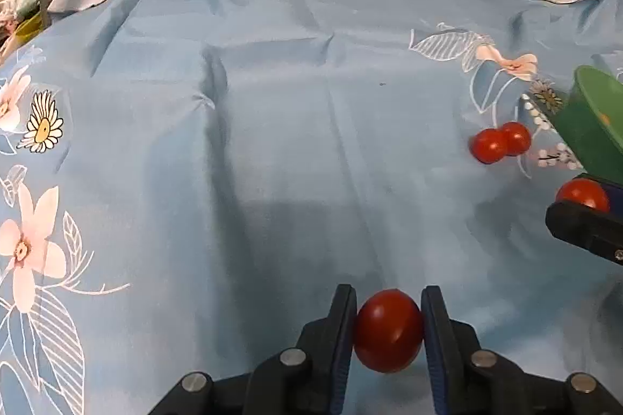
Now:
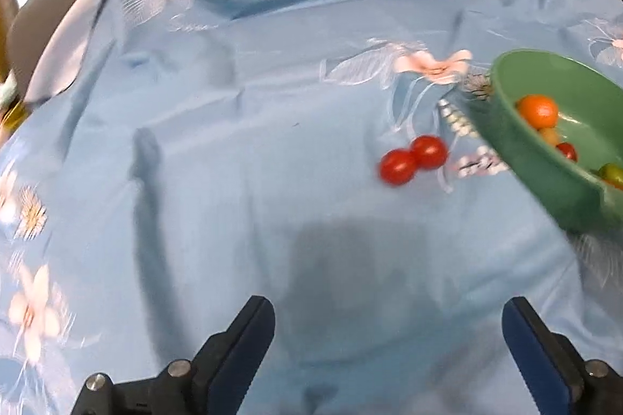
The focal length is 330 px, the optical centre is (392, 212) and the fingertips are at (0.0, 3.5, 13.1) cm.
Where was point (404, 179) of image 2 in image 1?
[495, 158]
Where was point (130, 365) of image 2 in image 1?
[180, 320]
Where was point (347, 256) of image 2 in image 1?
[443, 220]
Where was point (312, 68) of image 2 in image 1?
[399, 33]
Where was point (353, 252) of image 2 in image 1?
[448, 218]
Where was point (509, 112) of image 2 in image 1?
[596, 117]
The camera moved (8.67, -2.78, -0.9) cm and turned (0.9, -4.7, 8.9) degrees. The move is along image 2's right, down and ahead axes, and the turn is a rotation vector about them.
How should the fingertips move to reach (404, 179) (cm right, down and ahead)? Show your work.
Same point in image 1: (495, 158)
Lens distortion: small
With the camera's turn undone = (495, 158) rotated by (-0.9, 4.7, -8.9) degrees = (516, 144)
Disparity in x = 516 − 404 = 112 px
Pixels from centre = 516 − 392 = 124 px
Depth = (focal length × move right − pixels from centre × move ahead) ÷ disparity = (330 × 8.67 − 124 × (-0.9)) ÷ 112 = (2861.1 − (-111.6)) ÷ 112 = 2972.7 ÷ 112 = 26.5 cm
Right of the camera = (x − centre x) × depth ÷ focal length = (404 − 392) × 26.5 ÷ 330 = 1.0 cm
Down from the camera = (y − centre y) × depth ÷ focal length = (179 − 212) × 26.5 ÷ 330 = -2.6 cm
Offset = (right, down, depth) − fingertips = (1.0, -2.6, 26.5) − (0.0, 3.5, 13.1) = (1.0, -6.1, 13.4) cm
Would the fingertips close on that exact spot? no
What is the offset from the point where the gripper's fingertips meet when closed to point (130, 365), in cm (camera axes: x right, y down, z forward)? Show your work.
Same point in image 1: (180, 320)
Lens distortion: too large to triangulate
Estimated depth ≈ 14.1 cm
Right of the camera ≈ -16.4 cm
Down from the camera ≈ 9.6 cm
Offset = (right, down, depth) − fingertips = (-16.4, 9.6, 14.1) − (0.0, 3.5, 13.1) = (-16.4, 6.1, 1.0) cm
Would the fingertips close on that exact spot? no
